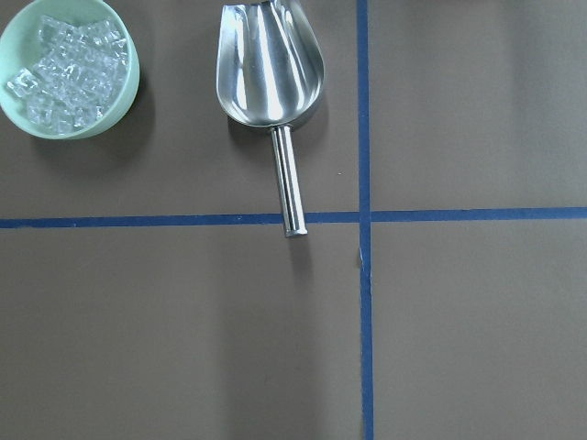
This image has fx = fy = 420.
### Guess how far the surface at (x=269, y=335) is from the lens.
Approximately 40 cm

### How far away does the surface at (x=456, y=102) sit from the point where this was shot?
Approximately 39 cm

### Estimate the distance between the camera and the surface at (x=184, y=225).
Approximately 41 cm

### Looking at this photo, what's the depth of the surface at (x=378, y=240)?
Approximately 39 cm

### How far is the surface at (x=131, y=324) from me, looking through this camera?
Approximately 41 cm

### If I drew a straight line from the surface at (x=269, y=335) to the surface at (x=119, y=324), how long would it be?
Approximately 15 cm

### Tell me how far into the scene the surface at (x=119, y=324) sits, measured from the camera.
Approximately 42 cm

